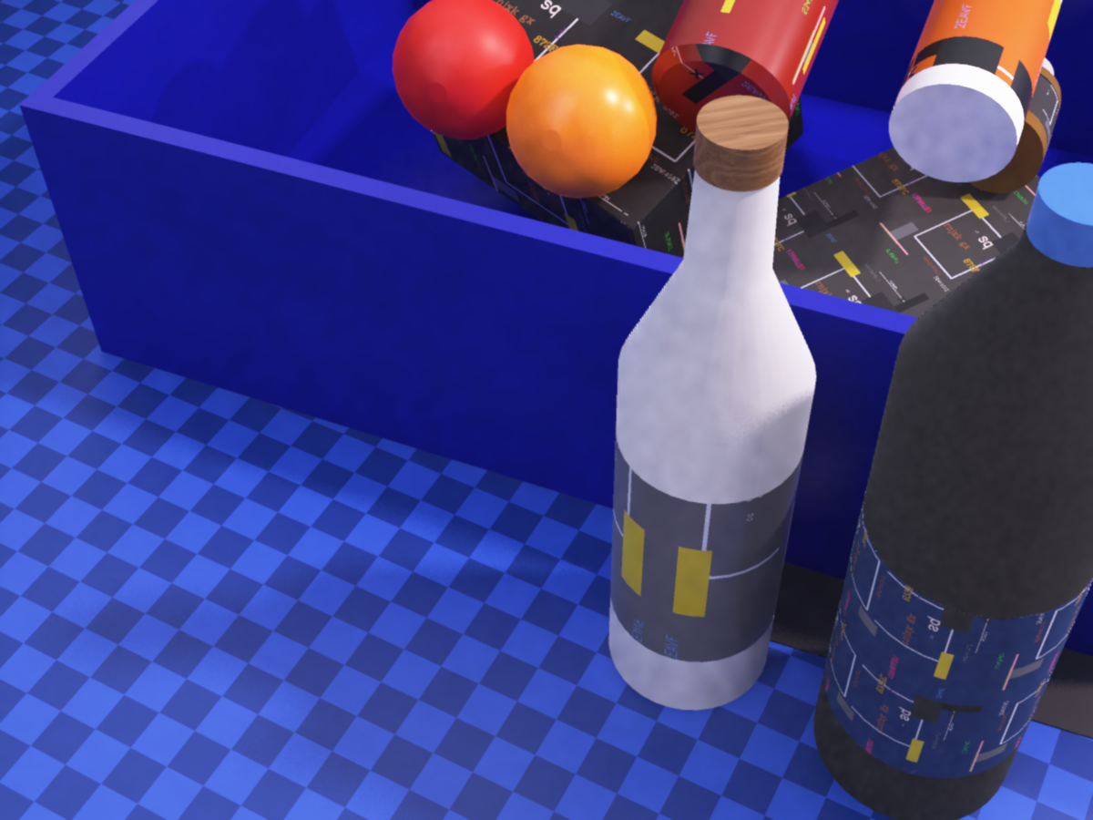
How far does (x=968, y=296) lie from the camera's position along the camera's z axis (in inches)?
18.47

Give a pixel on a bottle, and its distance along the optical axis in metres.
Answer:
(710, 433), 0.533 metres

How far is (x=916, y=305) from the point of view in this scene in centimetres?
76.4

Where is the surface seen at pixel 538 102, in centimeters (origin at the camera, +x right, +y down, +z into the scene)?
(-0.4, -15.4, 72.5)

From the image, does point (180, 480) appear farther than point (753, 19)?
Yes

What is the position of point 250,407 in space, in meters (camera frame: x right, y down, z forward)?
(-0.165, -0.001, 0.806)

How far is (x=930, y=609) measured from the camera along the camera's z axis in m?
0.526

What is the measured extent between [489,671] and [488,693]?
12mm

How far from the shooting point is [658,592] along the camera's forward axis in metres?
0.612

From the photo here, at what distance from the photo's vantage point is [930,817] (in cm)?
62.6

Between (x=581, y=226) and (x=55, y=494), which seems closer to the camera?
(x=55, y=494)

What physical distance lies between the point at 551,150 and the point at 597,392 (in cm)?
12.9

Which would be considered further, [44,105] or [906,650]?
[44,105]

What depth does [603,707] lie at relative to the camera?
673 millimetres

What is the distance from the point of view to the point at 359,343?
2.422 feet

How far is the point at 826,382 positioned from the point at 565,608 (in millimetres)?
176

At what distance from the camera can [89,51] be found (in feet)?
2.437

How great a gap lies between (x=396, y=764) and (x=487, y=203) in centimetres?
39.4
